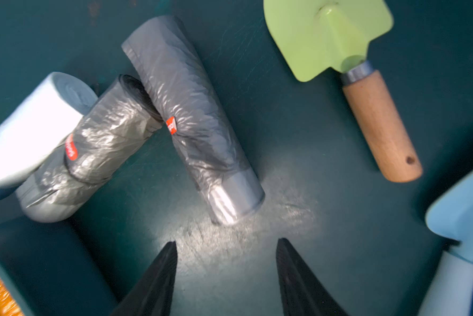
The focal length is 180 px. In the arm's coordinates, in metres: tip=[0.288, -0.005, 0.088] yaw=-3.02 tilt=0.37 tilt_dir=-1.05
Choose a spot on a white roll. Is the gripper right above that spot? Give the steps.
White roll: at (10, 154)
Where the gripper would land: (233, 220)
Error right in the image ~ -0.201 m
Error up in the image ~ 0.039 m
Image right, in the arm's axes = (cos(yaw), sin(yaw)) = (cos(-3.02), sin(-3.02)) = (-0.993, -0.121)
Image up, in the arm's axes = (-sin(yaw), cos(yaw)) = (0.121, -0.993)
Move = error right * image right + error up * image up = -0.201 * (-0.993, -0.121) + 0.039 * (0.121, -0.993) = (0.204, -0.014) m
New position = tip + move = (0.288, -0.005) + (0.204, -0.014) = (0.492, -0.019) m
Distance to move = sqrt(0.204**2 + (-0.014)**2) = 0.204 m
Lined up (within 0.02 m)? 0.204 >= 0.02, so no
